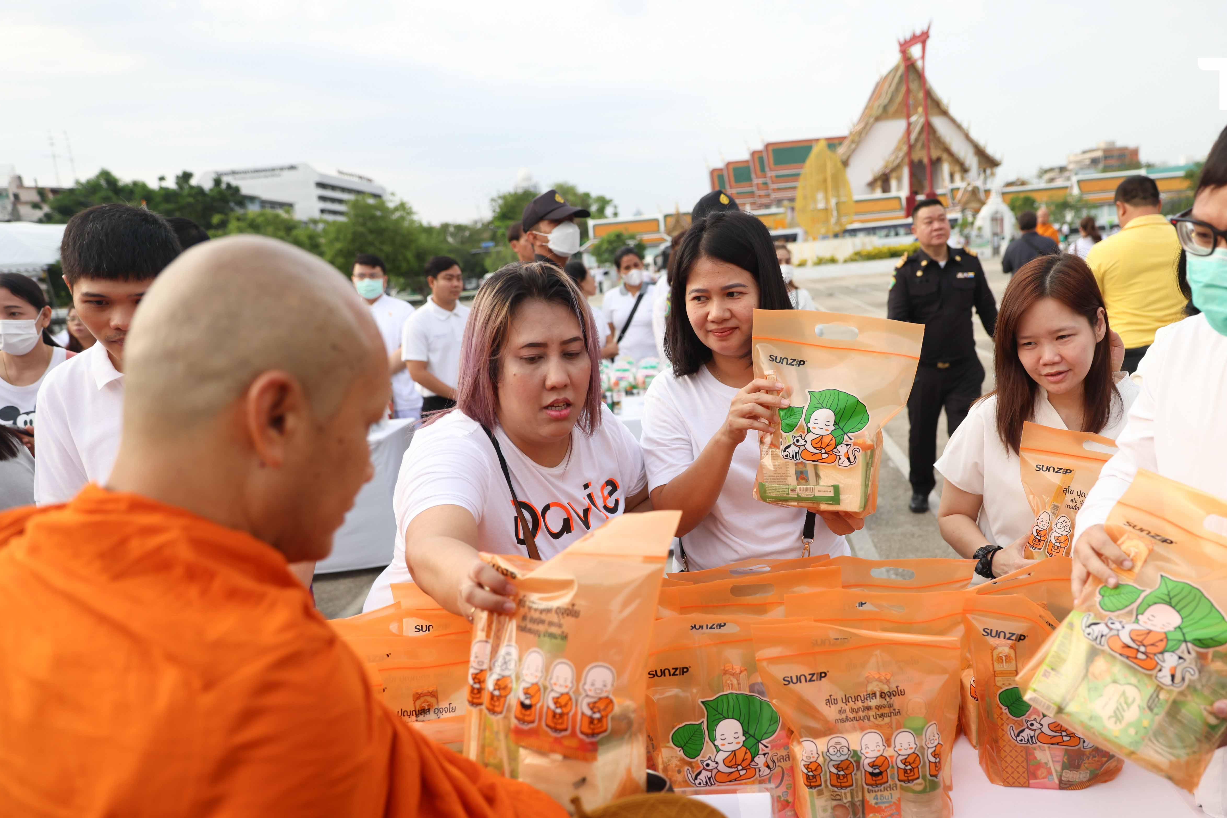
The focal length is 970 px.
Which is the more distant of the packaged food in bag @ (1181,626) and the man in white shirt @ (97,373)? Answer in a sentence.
Of the packaged food in bag @ (1181,626) and the man in white shirt @ (97,373), the more distant from the viewpoint is the man in white shirt.
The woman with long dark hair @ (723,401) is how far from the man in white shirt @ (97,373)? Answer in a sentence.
The 3D distance between the man in white shirt @ (97,373) and the woman with long dark hair @ (723,401) comes to 3.8 feet.
